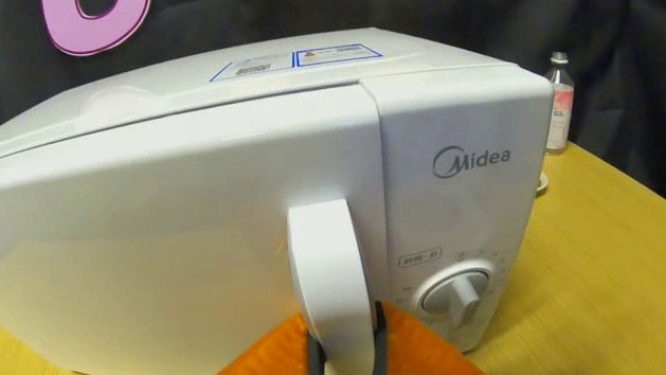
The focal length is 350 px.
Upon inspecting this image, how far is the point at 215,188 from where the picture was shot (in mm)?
104

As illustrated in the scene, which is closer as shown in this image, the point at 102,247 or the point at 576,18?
the point at 102,247

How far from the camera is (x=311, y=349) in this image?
0.103 metres

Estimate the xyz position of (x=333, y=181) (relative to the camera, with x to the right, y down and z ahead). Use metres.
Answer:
(0.000, -0.002, 0.108)

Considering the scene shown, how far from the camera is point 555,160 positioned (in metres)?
0.462

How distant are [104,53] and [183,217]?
541 mm

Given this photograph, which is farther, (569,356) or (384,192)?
(569,356)

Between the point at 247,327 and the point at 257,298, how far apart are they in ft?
0.095

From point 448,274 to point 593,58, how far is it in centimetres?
73.5

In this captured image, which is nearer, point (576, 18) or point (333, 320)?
point (333, 320)

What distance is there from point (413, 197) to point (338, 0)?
0.448 meters

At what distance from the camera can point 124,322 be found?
14.4 centimetres

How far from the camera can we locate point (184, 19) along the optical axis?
0.428 m

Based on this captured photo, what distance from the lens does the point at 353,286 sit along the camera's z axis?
9.7cm

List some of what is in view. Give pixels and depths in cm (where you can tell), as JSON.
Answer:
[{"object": "upright white door handle", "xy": [328, 274], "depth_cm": 9.7}, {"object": "white microwave", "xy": [182, 200], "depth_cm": 10.5}, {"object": "pink label", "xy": [558, 105]}, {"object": "control knob", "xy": [454, 292], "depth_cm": 14.7}, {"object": "table", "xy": [627, 285], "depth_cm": 23.1}]

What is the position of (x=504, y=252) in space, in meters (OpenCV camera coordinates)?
(0.083, 0.038, 0.148)

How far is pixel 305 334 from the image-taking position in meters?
0.112

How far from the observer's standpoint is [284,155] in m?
0.101
